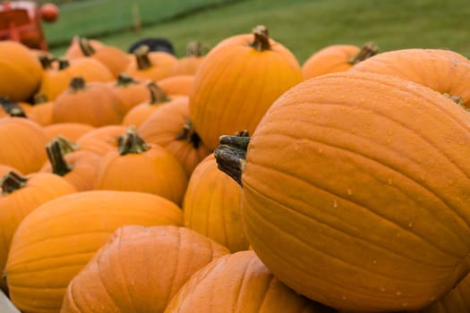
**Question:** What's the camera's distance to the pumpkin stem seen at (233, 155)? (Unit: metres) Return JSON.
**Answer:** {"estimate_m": 1.1}

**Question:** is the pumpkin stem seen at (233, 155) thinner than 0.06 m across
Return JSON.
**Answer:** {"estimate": true}

